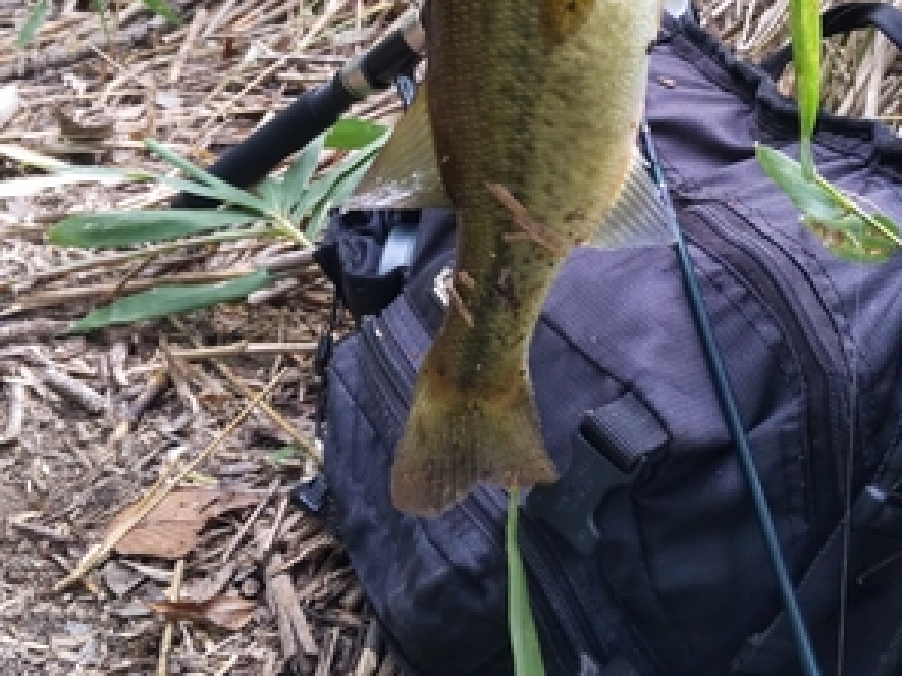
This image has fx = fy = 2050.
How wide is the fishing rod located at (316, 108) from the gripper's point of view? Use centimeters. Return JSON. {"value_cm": 2.3}
